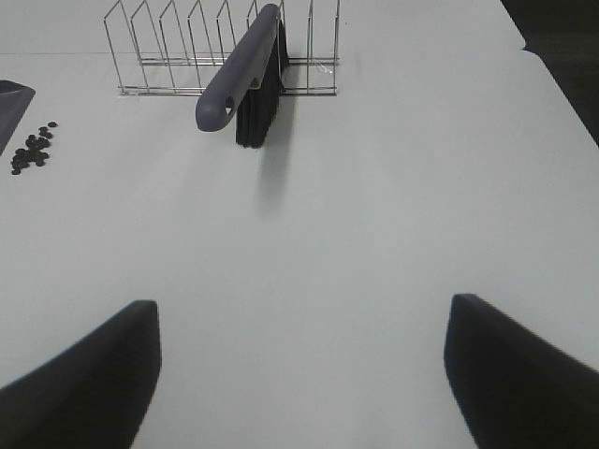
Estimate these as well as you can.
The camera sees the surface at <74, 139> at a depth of 0.591 m.
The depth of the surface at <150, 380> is 0.112 m.
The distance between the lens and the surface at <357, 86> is 0.657 m.
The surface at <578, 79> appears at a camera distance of 2.100 m.
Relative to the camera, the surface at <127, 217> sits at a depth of 0.496 m.
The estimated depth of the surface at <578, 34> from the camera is 2.386 m.
